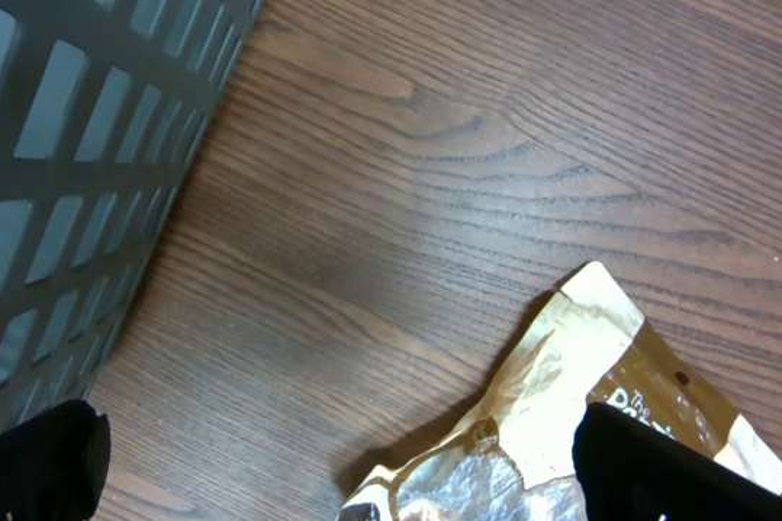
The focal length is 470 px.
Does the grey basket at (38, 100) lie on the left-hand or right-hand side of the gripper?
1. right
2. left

2. left

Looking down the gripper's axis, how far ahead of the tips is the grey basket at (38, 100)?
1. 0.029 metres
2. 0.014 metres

1. 0.029 metres

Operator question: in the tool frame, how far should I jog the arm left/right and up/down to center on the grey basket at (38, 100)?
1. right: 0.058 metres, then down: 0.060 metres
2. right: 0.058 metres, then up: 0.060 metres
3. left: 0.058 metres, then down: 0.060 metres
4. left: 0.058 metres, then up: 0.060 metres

4. left: 0.058 metres, then up: 0.060 metres

